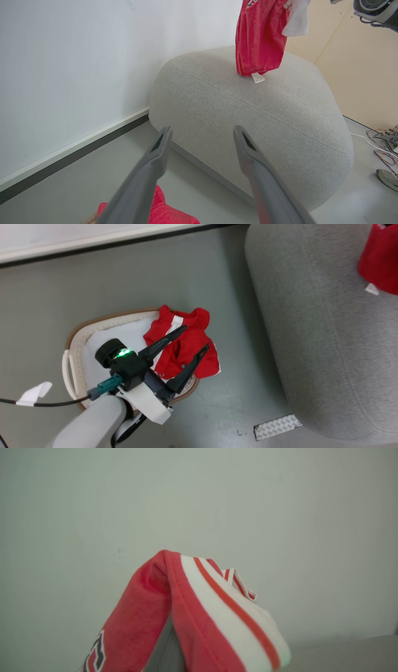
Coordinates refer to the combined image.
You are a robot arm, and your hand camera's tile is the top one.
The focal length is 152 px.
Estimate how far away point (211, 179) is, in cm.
54.5
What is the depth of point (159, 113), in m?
0.47
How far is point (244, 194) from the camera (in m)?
0.45
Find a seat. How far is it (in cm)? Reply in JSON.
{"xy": [248, 118], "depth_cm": 34.8}
